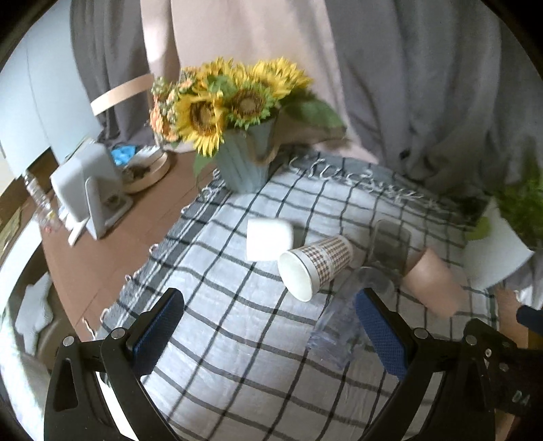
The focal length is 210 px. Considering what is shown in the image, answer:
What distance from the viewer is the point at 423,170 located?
0.361 m

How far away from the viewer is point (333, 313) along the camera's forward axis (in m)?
0.210

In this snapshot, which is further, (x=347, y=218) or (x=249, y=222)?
(x=347, y=218)

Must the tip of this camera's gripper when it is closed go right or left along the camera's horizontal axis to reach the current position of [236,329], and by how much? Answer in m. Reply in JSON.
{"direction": "left", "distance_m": 0.044}

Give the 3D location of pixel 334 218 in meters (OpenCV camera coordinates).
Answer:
(0.121, -0.022, 0.376)

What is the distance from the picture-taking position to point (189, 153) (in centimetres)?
59.3

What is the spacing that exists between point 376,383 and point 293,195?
0.366 metres

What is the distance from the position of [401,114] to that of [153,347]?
0.453m

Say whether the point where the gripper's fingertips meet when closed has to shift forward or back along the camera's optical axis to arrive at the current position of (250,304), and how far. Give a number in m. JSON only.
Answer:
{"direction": "forward", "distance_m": 0.145}

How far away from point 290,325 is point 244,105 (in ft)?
0.976

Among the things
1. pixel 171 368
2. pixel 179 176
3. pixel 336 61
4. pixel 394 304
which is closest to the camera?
pixel 171 368

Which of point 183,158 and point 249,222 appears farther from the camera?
point 183,158

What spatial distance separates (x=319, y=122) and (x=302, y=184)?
0.493ft

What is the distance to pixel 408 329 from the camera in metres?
0.066

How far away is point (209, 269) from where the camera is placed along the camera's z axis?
12.35 inches

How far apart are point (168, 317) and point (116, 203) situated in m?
0.516

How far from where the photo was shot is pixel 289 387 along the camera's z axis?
200 millimetres

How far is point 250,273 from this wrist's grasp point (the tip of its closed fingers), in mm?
183

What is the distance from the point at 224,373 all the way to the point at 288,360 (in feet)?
0.274

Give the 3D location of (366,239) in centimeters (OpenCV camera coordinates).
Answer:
(17.1, 1.6, 33.9)

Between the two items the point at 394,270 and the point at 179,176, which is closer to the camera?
the point at 394,270

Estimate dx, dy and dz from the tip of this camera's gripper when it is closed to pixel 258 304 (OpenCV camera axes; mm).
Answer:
(-15, 67, 145)

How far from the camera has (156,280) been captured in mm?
303

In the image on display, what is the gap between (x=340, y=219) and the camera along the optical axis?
0.373m

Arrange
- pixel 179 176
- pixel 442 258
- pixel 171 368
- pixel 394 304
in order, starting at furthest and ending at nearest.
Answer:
pixel 179 176 → pixel 442 258 → pixel 394 304 → pixel 171 368

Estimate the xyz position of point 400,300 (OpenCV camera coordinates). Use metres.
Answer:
(0.202, 0.108, 0.261)

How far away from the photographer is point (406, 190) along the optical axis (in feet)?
1.274
